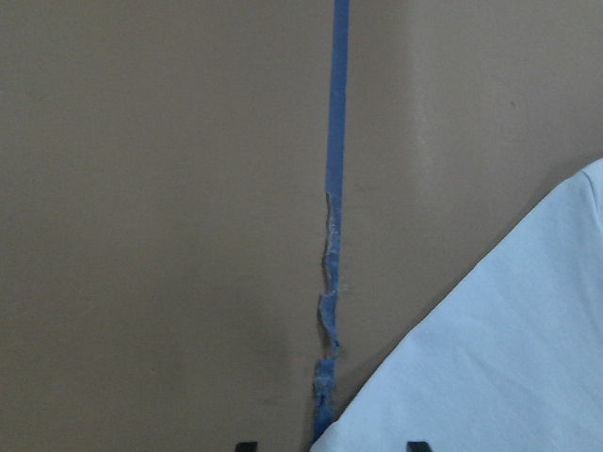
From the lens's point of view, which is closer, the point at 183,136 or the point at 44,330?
the point at 44,330

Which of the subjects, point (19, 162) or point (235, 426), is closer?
point (235, 426)

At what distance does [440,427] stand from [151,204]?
0.184 metres

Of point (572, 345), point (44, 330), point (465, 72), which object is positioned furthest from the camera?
point (465, 72)

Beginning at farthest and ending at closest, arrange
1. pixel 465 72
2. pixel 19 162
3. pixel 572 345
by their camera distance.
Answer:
pixel 465 72, pixel 572 345, pixel 19 162

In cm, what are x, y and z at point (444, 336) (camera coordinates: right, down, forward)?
(7.5, 5.7, 23.2)

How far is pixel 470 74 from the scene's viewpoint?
0.295m

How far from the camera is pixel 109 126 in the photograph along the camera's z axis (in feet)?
0.775

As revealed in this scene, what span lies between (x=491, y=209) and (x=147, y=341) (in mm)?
206

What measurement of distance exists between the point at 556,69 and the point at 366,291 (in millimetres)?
223

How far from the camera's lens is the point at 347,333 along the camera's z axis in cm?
22.4

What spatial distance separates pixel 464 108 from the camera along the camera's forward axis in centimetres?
28.4

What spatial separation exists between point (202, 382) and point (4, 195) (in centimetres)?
13.4

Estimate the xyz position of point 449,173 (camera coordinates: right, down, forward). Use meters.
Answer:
(0.090, -0.033, 0.266)

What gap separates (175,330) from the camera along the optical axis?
209 mm

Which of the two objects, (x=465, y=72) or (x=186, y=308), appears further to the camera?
(x=465, y=72)

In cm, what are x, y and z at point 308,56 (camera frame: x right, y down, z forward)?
(0.4, -10.8, 27.5)

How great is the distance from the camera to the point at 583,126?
29.9 cm

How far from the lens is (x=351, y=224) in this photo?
0.799 feet

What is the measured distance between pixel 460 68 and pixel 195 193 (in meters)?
0.196

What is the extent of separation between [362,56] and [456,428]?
224mm

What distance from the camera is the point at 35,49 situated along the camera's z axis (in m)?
0.243

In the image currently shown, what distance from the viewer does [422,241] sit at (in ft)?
0.814
